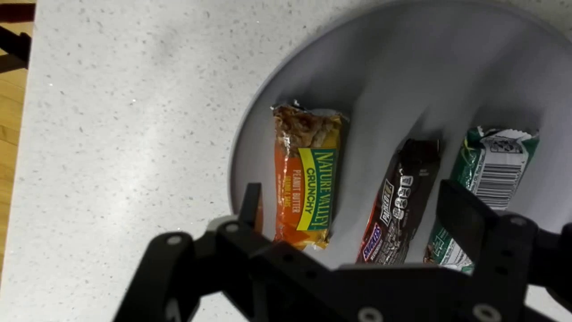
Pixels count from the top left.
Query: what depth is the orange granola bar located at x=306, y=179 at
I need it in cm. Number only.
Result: 22.1
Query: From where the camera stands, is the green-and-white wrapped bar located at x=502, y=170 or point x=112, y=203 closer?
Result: green-and-white wrapped bar located at x=502, y=170
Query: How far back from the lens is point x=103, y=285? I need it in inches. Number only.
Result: 12.1
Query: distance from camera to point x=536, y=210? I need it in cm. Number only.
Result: 25.5
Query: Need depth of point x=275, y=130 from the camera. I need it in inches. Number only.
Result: 9.1
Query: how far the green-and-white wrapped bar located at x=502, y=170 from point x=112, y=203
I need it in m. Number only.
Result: 0.292
